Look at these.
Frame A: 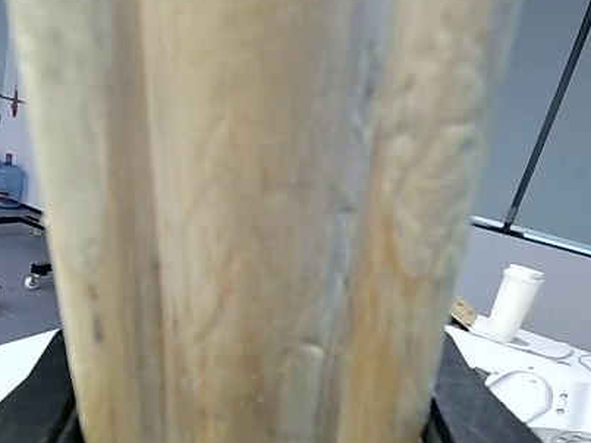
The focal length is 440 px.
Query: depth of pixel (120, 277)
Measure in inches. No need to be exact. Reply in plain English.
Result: Depth: 2 inches.
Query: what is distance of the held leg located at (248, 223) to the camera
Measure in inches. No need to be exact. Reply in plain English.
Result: Looks like 2 inches.
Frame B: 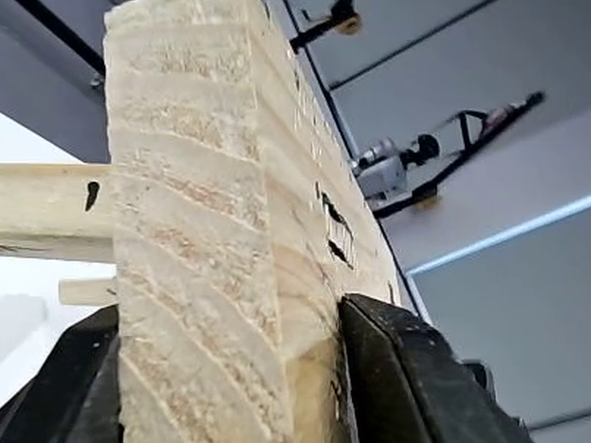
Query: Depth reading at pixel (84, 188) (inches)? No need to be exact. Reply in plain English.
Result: Somewhere near 4 inches.
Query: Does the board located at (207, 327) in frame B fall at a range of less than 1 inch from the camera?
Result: no
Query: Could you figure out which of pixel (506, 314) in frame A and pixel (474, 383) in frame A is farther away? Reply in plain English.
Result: Looks like pixel (506, 314) in frame A.
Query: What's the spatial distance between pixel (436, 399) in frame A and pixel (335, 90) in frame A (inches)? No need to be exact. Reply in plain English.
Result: That's roughly 2 inches.
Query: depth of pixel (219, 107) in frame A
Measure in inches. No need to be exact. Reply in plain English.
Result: About 2 inches from the camera.
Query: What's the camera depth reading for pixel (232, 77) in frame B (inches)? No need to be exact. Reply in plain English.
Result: 3 inches or so.
